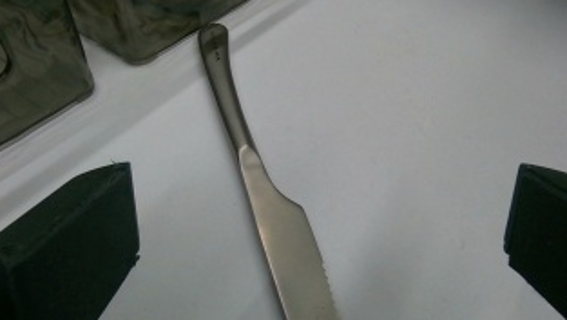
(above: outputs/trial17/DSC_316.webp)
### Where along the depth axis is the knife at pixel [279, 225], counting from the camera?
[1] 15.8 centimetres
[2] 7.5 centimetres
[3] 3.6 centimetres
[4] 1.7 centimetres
[1] 15.8 centimetres

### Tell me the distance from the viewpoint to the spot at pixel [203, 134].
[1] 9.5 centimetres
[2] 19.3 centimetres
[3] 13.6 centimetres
[2] 19.3 centimetres

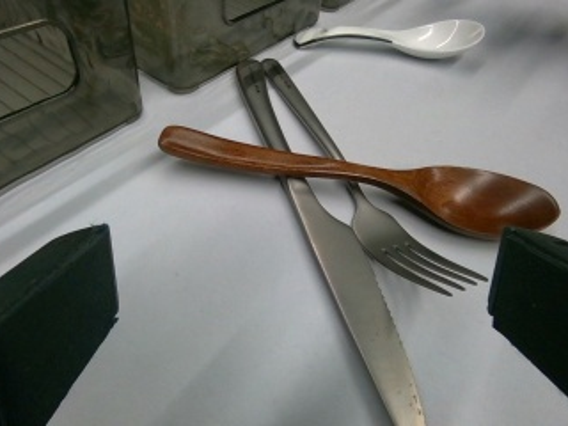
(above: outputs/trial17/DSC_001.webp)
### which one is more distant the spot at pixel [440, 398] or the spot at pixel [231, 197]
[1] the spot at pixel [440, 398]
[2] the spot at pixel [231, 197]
[2] the spot at pixel [231, 197]

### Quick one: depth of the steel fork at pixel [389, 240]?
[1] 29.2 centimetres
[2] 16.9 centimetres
[2] 16.9 centimetres

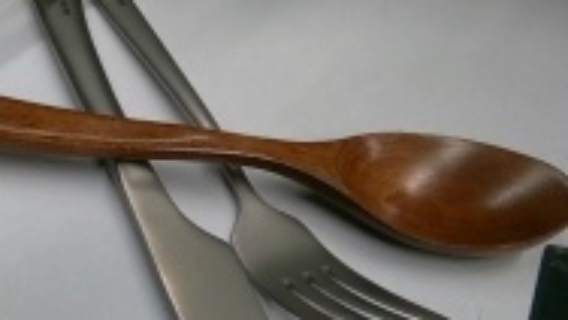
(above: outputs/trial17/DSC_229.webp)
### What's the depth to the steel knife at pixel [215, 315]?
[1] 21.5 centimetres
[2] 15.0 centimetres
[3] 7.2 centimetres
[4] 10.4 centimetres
[2] 15.0 centimetres

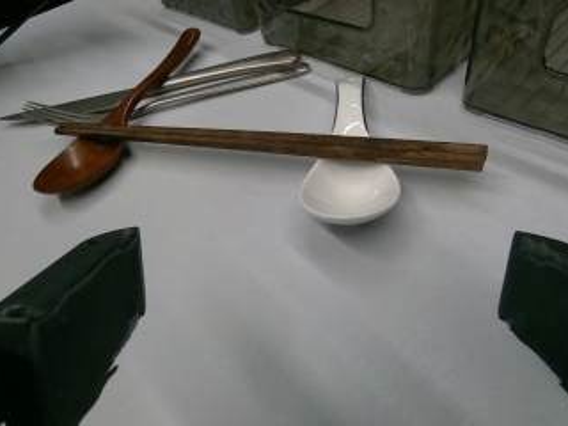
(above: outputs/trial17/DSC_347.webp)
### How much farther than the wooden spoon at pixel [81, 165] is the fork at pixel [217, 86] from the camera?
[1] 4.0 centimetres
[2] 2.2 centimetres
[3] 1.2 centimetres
[1] 4.0 centimetres

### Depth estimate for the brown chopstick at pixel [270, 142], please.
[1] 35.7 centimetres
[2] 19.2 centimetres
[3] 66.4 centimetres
[2] 19.2 centimetres

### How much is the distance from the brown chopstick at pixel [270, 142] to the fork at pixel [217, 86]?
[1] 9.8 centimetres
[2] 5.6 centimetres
[1] 9.8 centimetres

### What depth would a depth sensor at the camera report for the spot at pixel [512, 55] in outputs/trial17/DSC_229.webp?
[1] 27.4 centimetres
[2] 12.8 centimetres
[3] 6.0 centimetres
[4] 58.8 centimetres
[1] 27.4 centimetres

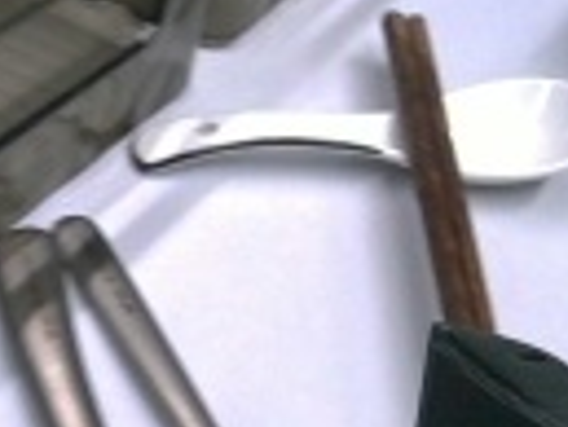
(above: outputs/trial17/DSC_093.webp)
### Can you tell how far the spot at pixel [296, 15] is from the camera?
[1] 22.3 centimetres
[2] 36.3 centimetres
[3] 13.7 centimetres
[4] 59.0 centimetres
[2] 36.3 centimetres

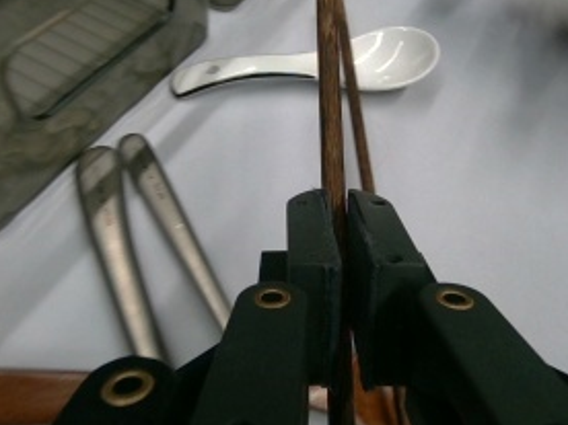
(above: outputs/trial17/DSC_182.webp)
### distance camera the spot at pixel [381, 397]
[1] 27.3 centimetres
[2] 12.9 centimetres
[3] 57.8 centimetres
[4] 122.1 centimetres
[2] 12.9 centimetres

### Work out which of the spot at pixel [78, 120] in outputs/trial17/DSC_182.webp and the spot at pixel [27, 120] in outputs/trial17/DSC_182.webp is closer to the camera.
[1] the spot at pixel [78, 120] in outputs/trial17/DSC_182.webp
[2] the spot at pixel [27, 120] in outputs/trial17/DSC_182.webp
[2] the spot at pixel [27, 120] in outputs/trial17/DSC_182.webp

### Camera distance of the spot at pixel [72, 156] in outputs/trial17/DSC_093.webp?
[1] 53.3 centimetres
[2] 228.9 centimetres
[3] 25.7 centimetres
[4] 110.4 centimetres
[3] 25.7 centimetres

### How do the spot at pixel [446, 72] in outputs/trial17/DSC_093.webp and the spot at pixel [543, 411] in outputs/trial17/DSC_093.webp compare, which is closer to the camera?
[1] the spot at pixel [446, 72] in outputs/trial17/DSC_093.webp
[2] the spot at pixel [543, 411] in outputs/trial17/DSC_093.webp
[2] the spot at pixel [543, 411] in outputs/trial17/DSC_093.webp

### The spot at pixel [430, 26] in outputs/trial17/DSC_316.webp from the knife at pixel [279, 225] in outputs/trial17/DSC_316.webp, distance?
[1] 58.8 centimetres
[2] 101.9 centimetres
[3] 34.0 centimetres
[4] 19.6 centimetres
[4] 19.6 centimetres

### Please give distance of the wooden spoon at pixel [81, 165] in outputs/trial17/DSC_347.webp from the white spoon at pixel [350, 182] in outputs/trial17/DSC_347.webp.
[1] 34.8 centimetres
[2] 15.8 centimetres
[2] 15.8 centimetres

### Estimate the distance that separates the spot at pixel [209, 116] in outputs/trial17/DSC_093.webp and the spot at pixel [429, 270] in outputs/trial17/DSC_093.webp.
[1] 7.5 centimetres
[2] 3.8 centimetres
[1] 7.5 centimetres

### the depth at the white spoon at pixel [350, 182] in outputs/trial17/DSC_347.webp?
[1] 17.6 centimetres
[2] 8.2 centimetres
[1] 17.6 centimetres

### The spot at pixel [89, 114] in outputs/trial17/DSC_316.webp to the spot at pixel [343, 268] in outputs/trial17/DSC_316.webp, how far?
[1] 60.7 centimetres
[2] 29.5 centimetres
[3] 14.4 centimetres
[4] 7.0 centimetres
[3] 14.4 centimetres

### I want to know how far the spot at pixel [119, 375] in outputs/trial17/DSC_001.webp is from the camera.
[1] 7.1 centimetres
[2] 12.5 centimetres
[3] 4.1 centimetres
[2] 12.5 centimetres

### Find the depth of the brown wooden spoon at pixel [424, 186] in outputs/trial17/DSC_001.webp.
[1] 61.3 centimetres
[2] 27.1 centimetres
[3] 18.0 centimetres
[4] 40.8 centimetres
[3] 18.0 centimetres

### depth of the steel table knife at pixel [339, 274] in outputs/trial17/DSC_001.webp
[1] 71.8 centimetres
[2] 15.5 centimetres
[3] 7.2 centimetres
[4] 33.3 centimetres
[2] 15.5 centimetres

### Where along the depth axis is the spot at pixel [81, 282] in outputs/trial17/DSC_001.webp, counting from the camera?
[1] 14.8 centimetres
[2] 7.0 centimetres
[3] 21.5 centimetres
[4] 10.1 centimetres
[2] 7.0 centimetres

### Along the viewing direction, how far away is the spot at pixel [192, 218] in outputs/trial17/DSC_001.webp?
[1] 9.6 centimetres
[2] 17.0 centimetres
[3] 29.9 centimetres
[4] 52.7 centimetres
[2] 17.0 centimetres

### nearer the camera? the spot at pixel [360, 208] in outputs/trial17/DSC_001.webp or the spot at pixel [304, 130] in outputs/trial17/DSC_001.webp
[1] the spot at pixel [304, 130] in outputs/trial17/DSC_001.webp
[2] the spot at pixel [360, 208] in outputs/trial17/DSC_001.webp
[2] the spot at pixel [360, 208] in outputs/trial17/DSC_001.webp

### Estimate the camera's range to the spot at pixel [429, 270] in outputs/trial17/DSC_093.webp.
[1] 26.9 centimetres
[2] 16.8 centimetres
[1] 26.9 centimetres

